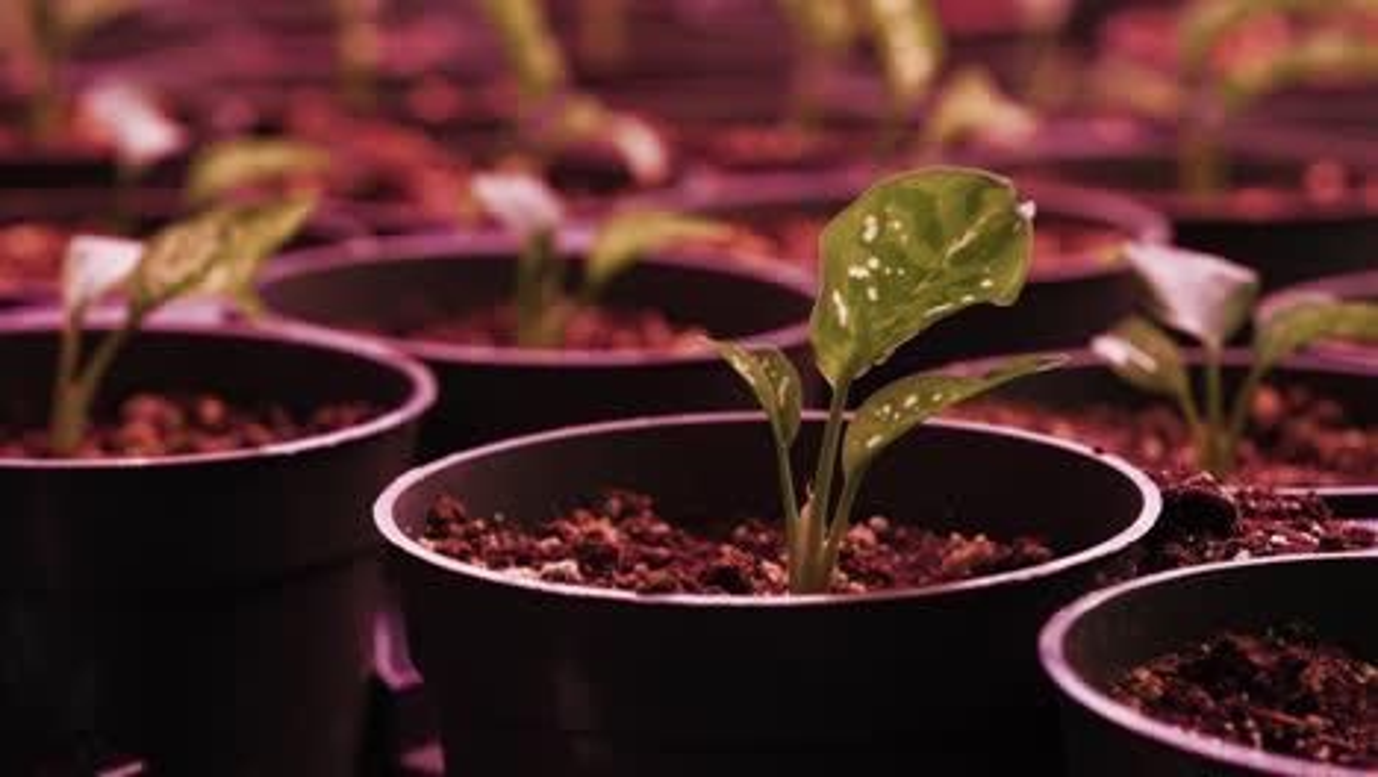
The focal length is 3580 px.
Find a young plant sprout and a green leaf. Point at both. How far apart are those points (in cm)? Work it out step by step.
Young plant sprout: pixel (873, 319), depth ≈ 53.8 cm
Green leaf: pixel (914, 263), depth ≈ 53.2 cm
Gap across the image ≈ 1.0 cm
Depth gap = 53.8 - 53.2 = 0.6 cm
Straight-line distance = sqrt(gap across the image^2 + depth gap^2) = sqrt(1.0^2 + 0.6^2) = 1.2 cm
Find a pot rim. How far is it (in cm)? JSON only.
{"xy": [734, 598], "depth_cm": 51.4}
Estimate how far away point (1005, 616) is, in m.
0.520
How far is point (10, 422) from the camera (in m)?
0.714
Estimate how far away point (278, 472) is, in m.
0.611
